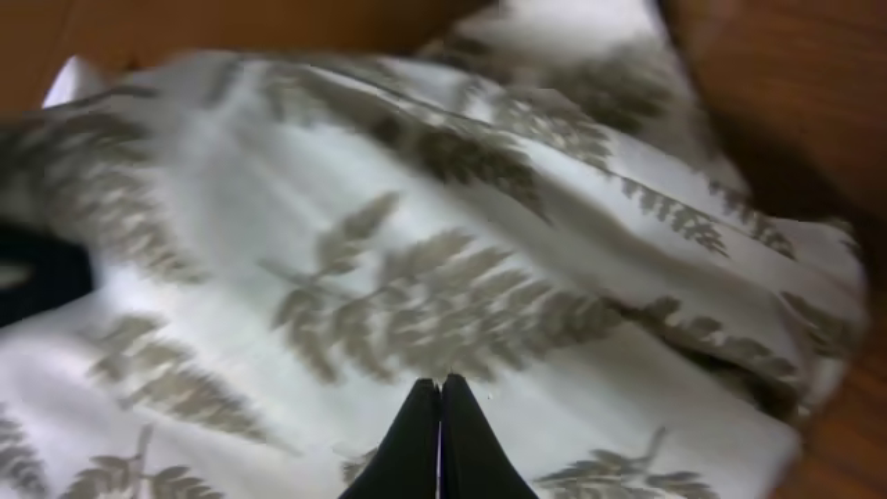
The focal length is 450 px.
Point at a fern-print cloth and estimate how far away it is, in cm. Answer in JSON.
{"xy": [365, 222], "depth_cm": 14.8}
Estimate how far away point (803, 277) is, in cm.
15.3
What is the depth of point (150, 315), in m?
0.138
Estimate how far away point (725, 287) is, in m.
0.155
